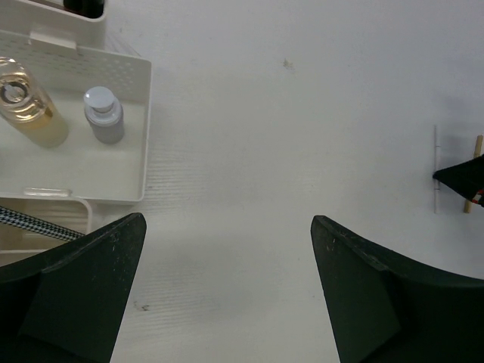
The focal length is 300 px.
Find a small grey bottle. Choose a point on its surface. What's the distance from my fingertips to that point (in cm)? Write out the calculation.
Where the fingertips would meet: at (228, 219), depth ≈ 14.9 cm
Small grey bottle: at (103, 115), depth ≈ 23.2 cm
Ahead = object depth - fingertip depth = 23.2 - 14.9 = 8.3 cm
Right of the fingertips ≈ -10.2 cm
Down from the fingertips ≈ -7.3 cm
Straight-line distance = √(ahead² + right² + down²) = √(8.3² + (-10.2)² + (-7.3)²) = 15.0 cm
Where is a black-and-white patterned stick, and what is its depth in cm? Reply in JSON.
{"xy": [38, 224], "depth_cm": 19.4}
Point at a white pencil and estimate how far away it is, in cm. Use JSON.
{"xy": [437, 156], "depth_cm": 49.2}
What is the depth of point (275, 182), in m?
0.383
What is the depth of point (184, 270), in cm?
33.3
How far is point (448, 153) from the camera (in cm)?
50.1
